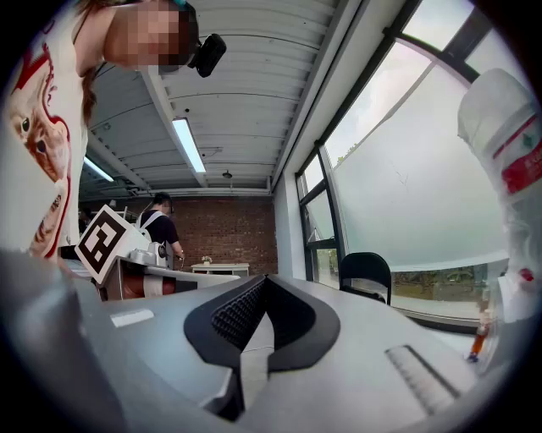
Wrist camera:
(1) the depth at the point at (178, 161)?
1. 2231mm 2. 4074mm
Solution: 1. 2231mm
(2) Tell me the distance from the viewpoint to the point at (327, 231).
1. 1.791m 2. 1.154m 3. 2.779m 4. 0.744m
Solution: 1. 1.791m
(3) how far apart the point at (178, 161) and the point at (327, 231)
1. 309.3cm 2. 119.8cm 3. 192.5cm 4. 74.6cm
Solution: 1. 309.3cm
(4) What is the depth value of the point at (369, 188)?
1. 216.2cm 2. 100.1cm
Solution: 2. 100.1cm
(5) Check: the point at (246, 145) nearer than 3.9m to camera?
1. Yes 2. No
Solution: 1. Yes
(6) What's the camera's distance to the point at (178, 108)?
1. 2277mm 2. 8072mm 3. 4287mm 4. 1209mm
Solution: 4. 1209mm
